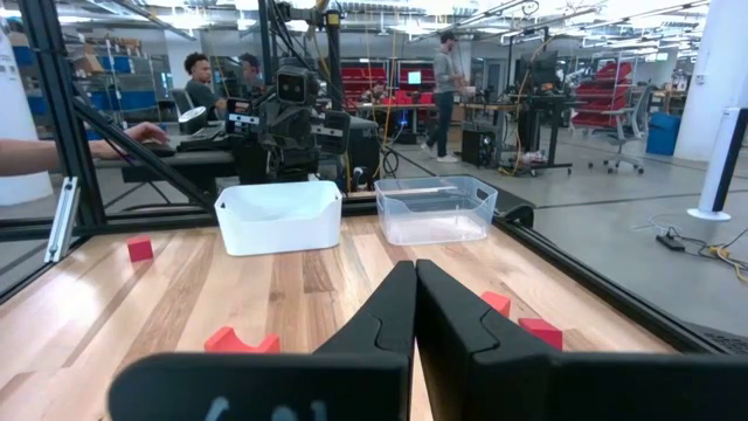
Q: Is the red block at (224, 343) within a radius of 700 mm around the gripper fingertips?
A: Yes.
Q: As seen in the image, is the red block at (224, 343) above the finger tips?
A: No.
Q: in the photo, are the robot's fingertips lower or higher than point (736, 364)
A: Higher.
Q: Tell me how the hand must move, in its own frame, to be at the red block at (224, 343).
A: Left: 152 mm, down: 177 mm and forward: 186 mm.
